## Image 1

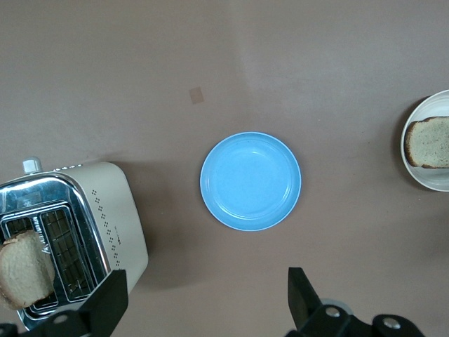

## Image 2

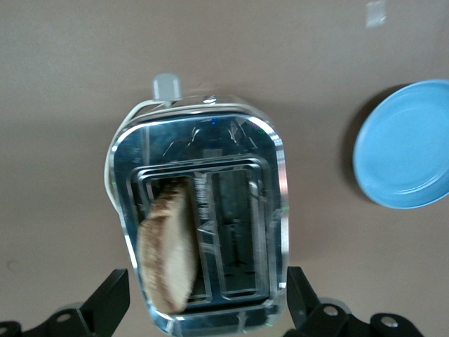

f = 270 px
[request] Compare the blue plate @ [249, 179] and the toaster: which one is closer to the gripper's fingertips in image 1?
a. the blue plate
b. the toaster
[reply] b.
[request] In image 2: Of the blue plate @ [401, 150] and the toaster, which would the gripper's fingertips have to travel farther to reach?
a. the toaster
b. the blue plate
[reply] b.
